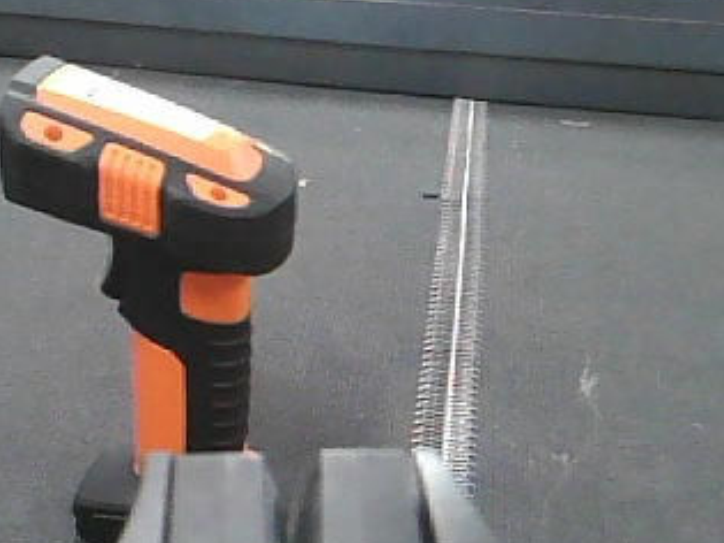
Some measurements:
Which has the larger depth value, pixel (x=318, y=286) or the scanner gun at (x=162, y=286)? Pixel (x=318, y=286)
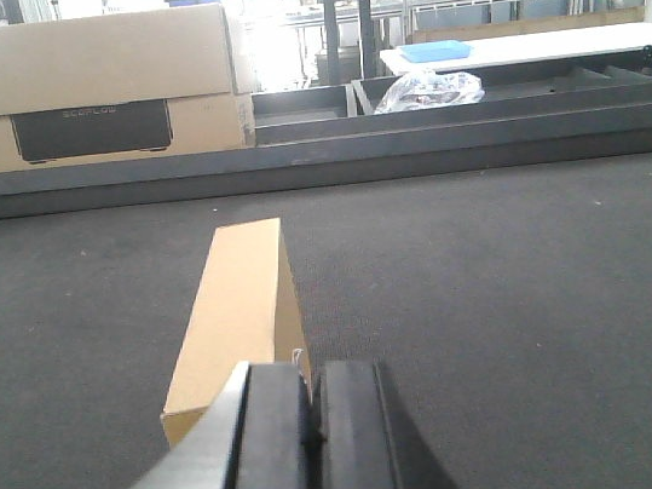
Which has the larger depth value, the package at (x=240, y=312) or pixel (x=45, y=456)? Pixel (x=45, y=456)
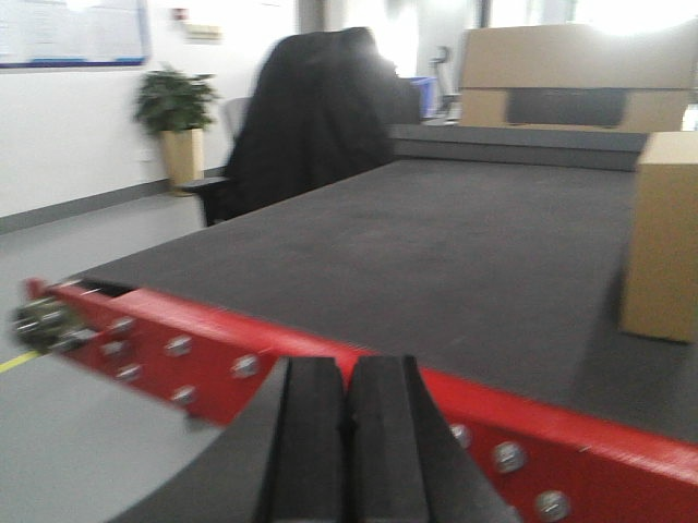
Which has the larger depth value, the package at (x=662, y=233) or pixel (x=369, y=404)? The package at (x=662, y=233)
